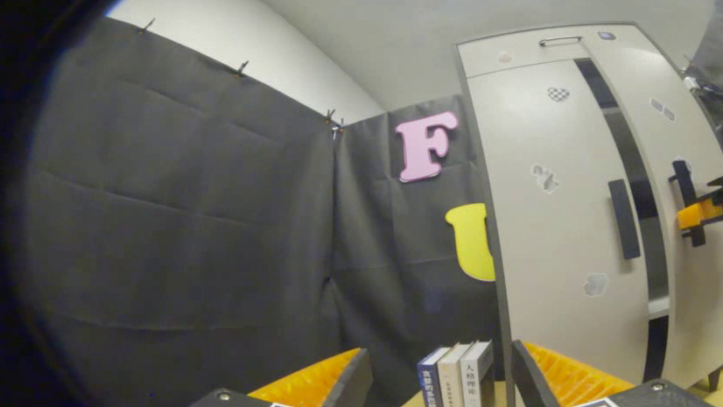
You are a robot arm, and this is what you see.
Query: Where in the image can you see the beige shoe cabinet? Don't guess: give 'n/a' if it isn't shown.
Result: (558,244)
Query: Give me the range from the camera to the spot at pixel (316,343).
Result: I'd estimate 0.965 m.
